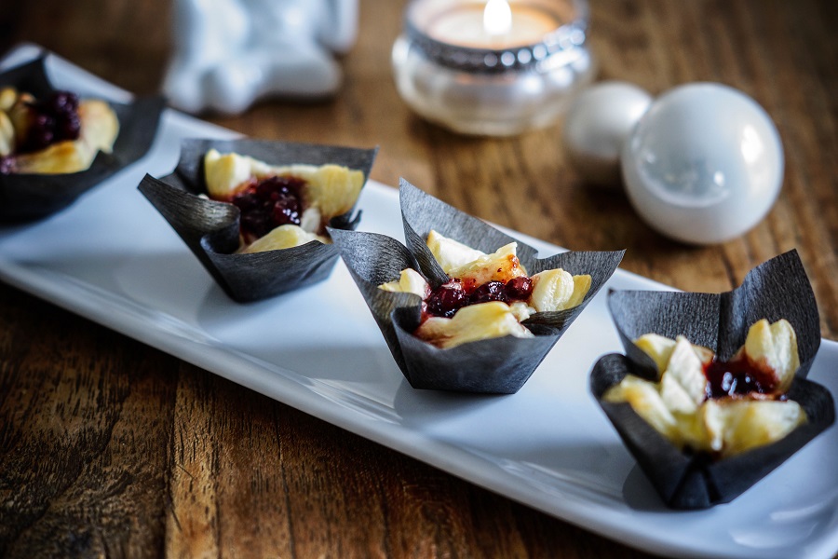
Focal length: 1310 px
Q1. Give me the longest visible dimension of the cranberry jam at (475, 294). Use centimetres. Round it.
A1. 3 centimetres

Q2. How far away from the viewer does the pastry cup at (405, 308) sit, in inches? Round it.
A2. 14 inches

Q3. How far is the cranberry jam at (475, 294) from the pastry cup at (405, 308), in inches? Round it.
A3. 1 inch

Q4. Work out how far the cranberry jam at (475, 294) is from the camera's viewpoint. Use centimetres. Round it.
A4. 37 centimetres

